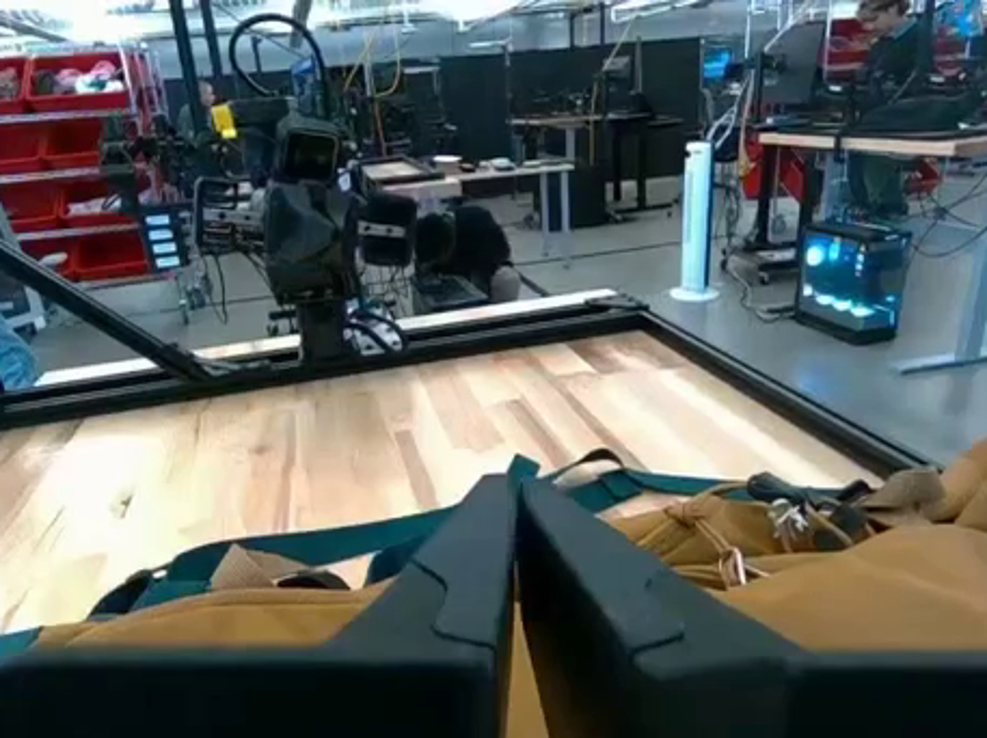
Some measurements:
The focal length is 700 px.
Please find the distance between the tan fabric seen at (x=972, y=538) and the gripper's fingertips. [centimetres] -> My estimate: 22.6cm.
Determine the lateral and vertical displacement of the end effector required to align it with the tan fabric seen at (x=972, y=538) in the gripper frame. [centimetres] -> It's 17.6cm right and 8.1cm down.
